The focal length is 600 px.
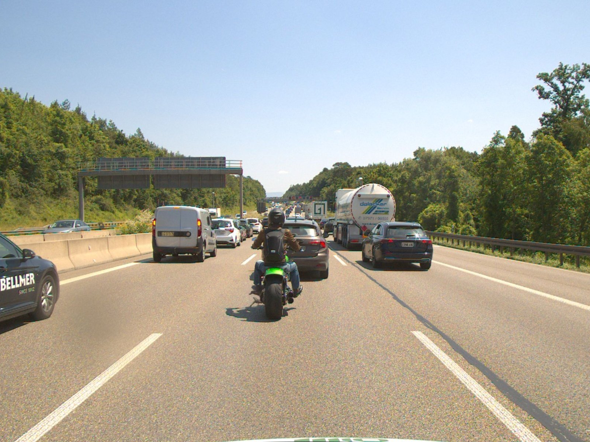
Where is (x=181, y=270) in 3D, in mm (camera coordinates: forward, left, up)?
(17435, 3301, -1379)

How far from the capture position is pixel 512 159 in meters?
52.3

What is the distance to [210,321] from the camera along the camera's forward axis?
348 inches

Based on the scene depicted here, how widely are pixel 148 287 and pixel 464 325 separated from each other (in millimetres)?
7197

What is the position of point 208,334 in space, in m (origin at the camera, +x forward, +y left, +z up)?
(7.87, 1.13, -1.43)

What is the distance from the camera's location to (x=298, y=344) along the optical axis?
7.45 metres

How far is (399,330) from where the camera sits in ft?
27.1

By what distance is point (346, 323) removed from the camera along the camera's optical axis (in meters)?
8.68

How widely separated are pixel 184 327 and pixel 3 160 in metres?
73.2

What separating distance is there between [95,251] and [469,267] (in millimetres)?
12161

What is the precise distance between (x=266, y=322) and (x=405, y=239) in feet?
33.9

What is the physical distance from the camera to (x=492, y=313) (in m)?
9.85

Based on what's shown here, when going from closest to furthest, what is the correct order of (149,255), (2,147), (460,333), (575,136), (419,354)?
1. (419,354)
2. (460,333)
3. (149,255)
4. (575,136)
5. (2,147)

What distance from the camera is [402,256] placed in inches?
717

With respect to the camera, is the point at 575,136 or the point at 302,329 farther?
the point at 575,136

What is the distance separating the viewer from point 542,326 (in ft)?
28.2

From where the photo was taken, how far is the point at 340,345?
23.8ft

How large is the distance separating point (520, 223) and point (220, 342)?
5617 cm

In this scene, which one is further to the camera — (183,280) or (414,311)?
(183,280)

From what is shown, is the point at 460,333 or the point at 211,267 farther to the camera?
the point at 211,267

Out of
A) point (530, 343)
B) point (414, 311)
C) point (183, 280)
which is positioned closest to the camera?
point (530, 343)

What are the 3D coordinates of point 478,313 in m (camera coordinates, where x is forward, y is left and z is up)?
(9.85, -3.06, -1.47)

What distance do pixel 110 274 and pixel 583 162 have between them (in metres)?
39.2
